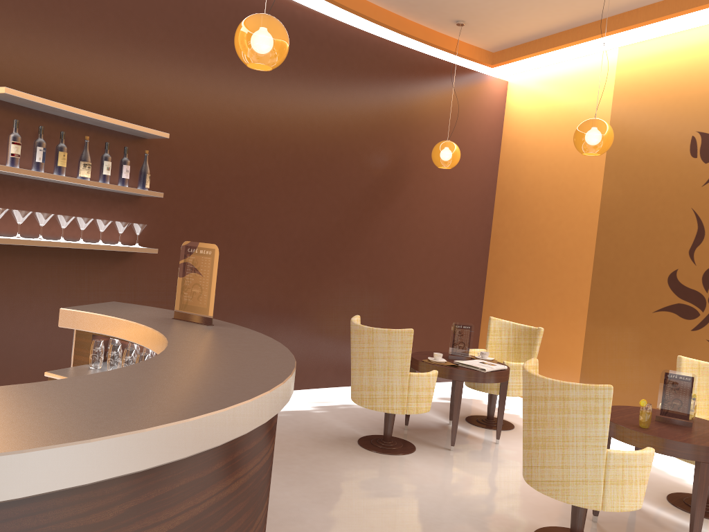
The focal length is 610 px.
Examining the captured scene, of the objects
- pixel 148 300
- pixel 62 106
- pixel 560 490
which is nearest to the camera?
pixel 560 490

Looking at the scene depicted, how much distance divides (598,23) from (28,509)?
244 inches

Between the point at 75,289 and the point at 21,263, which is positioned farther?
the point at 75,289

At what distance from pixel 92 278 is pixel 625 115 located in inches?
201

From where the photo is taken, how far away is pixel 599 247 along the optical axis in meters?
6.21

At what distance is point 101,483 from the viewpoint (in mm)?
1395

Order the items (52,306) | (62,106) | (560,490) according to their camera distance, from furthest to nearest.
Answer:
(52,306), (62,106), (560,490)

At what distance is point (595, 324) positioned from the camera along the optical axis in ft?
20.3

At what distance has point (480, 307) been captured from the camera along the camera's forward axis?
755cm

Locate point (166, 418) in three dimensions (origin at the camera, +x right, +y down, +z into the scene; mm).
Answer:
(-463, 376, 1512)

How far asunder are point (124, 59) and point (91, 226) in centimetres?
125

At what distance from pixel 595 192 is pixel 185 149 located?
160 inches

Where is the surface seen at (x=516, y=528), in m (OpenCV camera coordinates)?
(0.97, 1.58, 3.69)

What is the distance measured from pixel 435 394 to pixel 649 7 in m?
4.44

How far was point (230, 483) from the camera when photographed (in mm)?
1824

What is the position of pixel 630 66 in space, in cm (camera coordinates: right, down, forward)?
(273, -197, 607)

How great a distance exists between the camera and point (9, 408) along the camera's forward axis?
1462 mm

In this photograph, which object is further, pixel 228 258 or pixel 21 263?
pixel 228 258

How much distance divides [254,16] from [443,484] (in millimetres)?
3237

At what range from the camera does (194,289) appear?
3.18m

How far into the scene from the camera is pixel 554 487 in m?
3.28

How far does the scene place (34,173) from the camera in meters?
3.74

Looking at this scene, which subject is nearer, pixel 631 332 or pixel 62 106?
pixel 62 106
